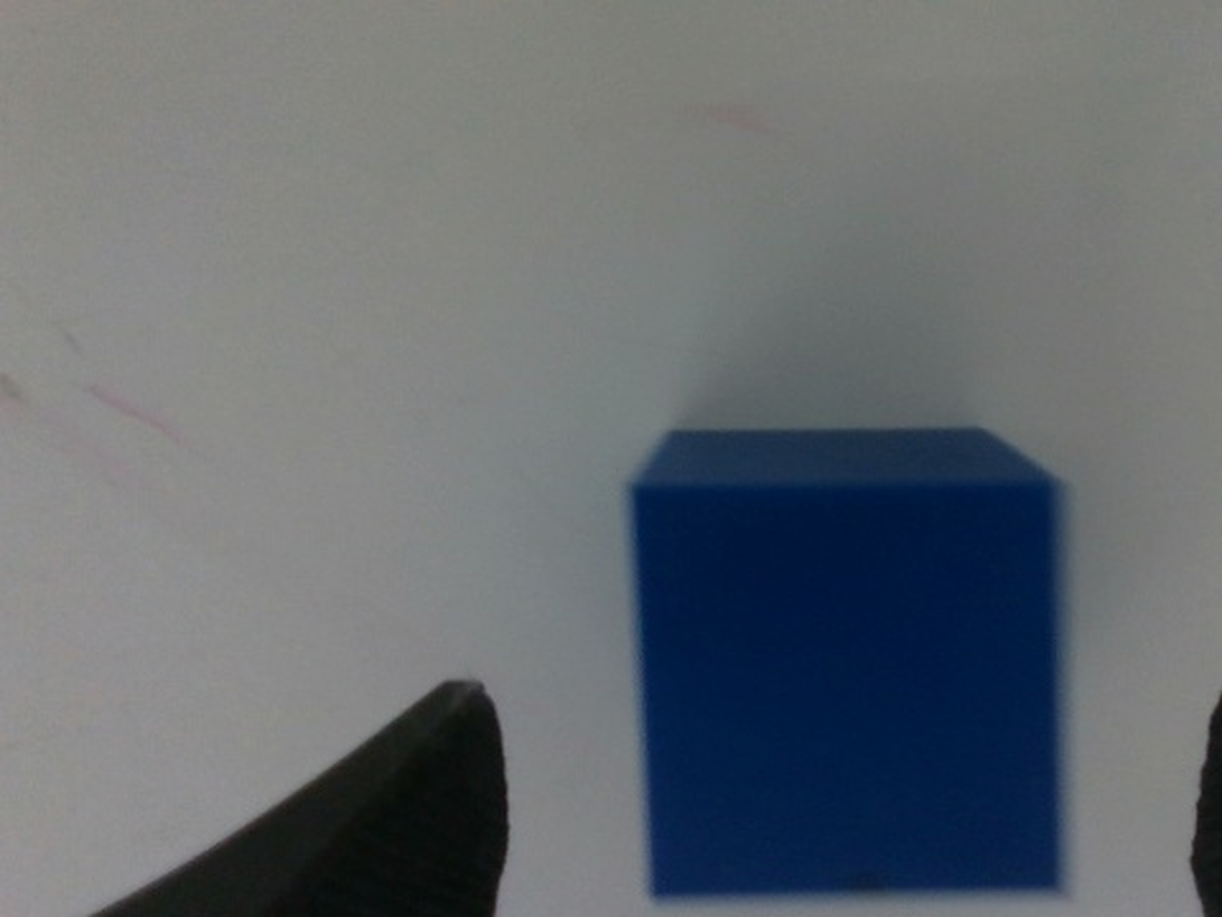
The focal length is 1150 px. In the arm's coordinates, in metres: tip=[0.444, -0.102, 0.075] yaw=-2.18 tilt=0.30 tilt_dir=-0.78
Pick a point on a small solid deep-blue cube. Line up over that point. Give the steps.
Small solid deep-blue cube: at (849, 546)
Going straight down, the gripper lands at: (837, 739)
Offset right in the image ≈ 0.001 m
Offset up in the image ≈ 0.023 m
Image right, in the arm's axes = (cos(yaw), sin(yaw)) = (cos(-2.18), sin(-2.18)) = (-0.572, -0.820)
Image up, in the arm's axes = (-sin(yaw), cos(yaw)) = (0.820, -0.572)
Move = offset right × image right + offset up × image up = 0.001 × (-0.572, -0.820) + 0.023 × (0.820, -0.572) = (0.018, -0.014) m
Goal = tip + move = (0.444, -0.102) + (0.018, -0.014) = (0.462, -0.116) m
Length of the move = √(0.018² + (-0.014)²) = 0.023 m
Lined up before the move (within 0.02 m)? 0.023 ≥ 0.02, so no
